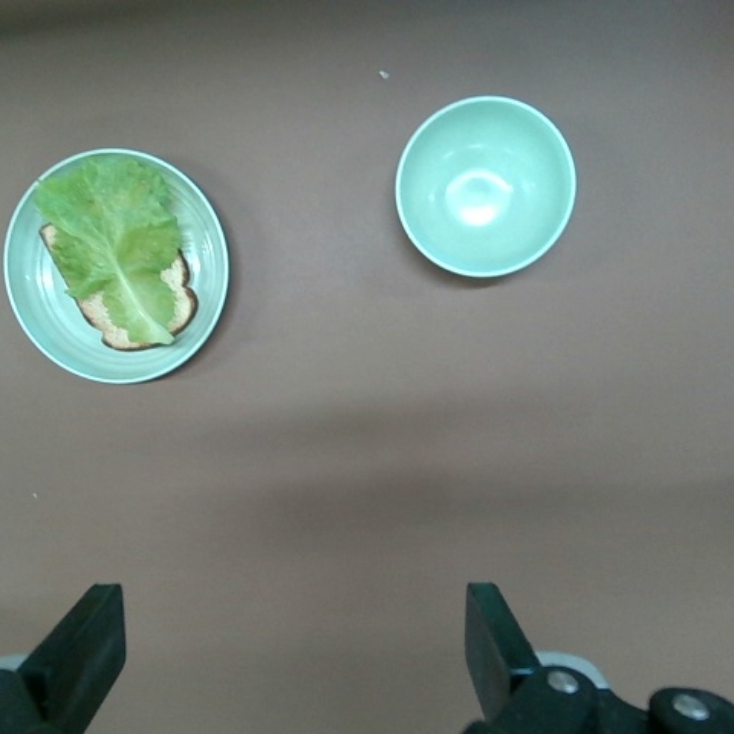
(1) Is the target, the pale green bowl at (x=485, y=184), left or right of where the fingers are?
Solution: Right, as far as I can tell.
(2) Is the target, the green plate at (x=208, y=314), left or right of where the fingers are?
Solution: Left, as far as I can tell.
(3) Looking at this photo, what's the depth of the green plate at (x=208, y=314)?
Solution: It's about 51.6 cm away.
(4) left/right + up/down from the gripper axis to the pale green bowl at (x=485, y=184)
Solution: Shift 13.5 cm right and 18.9 cm up.
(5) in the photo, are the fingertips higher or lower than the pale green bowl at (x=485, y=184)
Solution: In the photo, the fingertips appear lower than the pale green bowl at (x=485, y=184).
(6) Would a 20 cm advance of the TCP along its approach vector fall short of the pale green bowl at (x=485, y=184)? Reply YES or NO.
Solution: YES
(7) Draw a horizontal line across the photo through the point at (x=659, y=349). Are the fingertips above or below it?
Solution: The fingertips appear below the point at (x=659, y=349) in the photo.
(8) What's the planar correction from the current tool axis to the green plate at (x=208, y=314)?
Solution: Move 9.9 cm left and 8.3 cm up.
